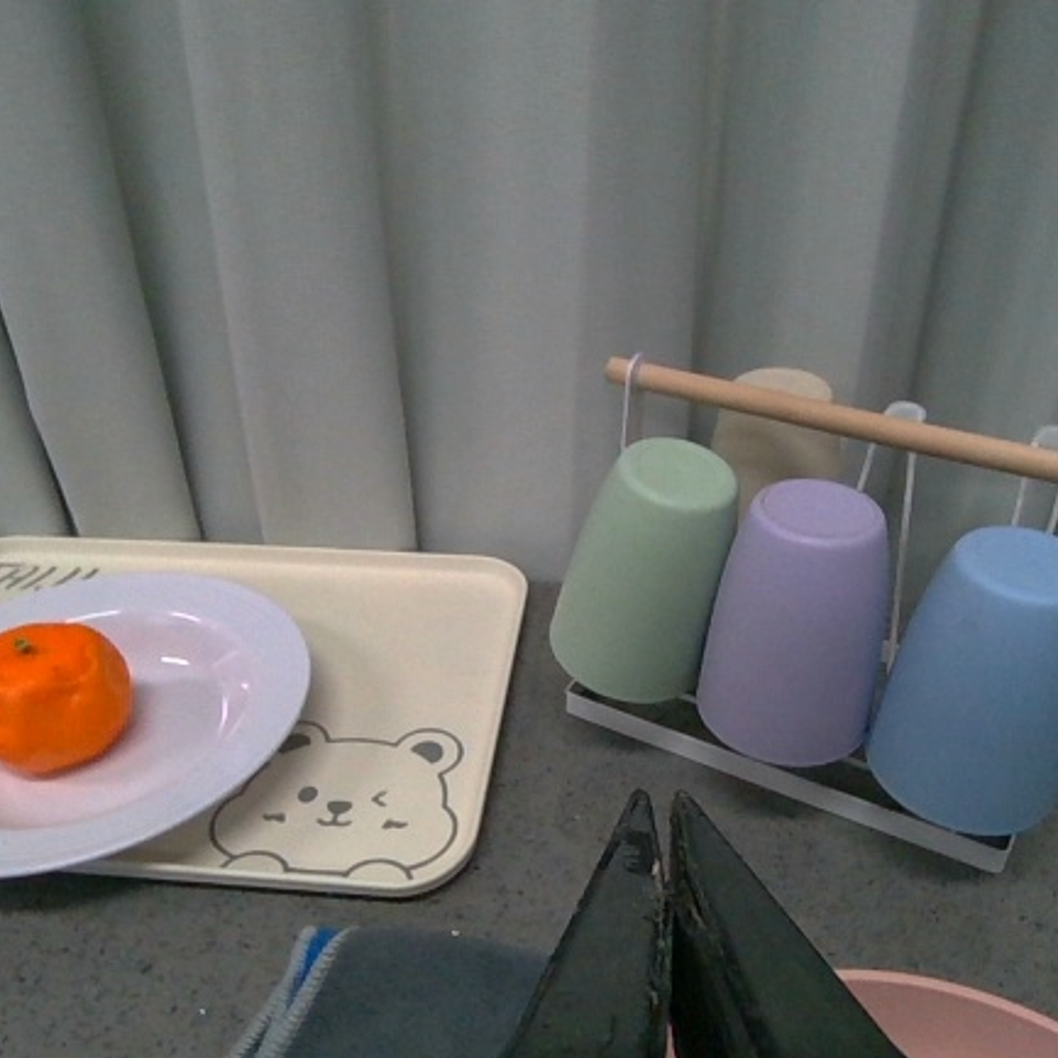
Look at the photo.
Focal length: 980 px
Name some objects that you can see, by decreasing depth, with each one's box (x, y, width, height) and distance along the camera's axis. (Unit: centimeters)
1. green cup: [550, 437, 188, 267], 43.0 cm
2. purple cup: [696, 479, 193, 288], 39.1 cm

